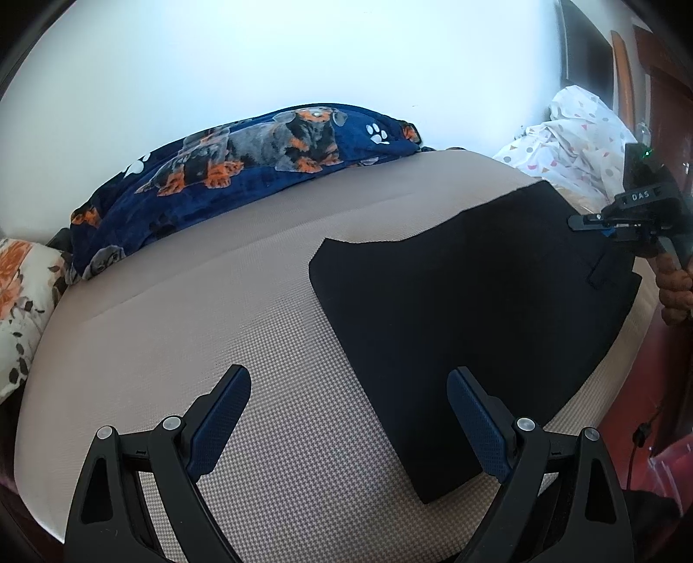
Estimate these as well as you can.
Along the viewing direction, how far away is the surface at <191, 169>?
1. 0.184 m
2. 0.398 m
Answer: 2
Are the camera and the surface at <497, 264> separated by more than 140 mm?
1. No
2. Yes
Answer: 2
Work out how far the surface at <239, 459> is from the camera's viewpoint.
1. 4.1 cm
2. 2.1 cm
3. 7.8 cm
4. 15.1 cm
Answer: 4
